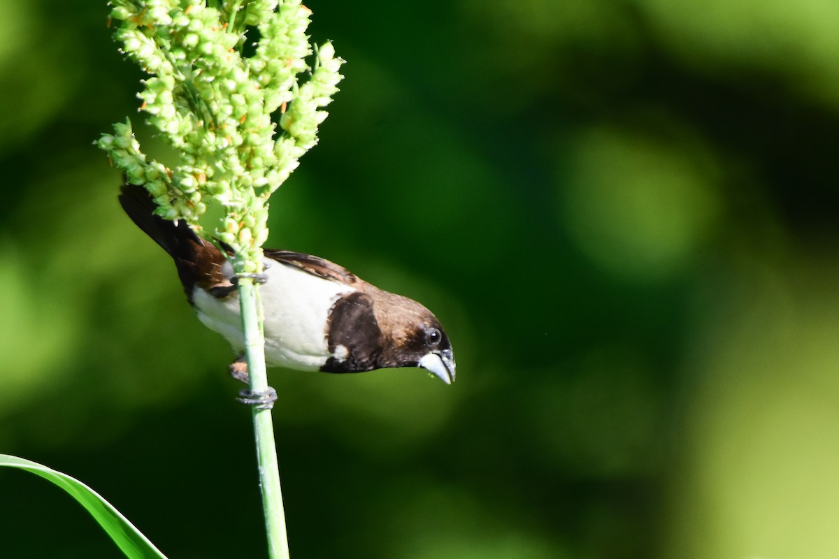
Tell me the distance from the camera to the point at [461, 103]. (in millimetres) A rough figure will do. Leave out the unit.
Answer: 498
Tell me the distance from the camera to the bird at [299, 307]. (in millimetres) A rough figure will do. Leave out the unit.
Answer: 405
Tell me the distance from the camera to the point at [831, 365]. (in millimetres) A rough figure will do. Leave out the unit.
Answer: 492
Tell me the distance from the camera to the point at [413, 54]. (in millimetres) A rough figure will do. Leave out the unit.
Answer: 495
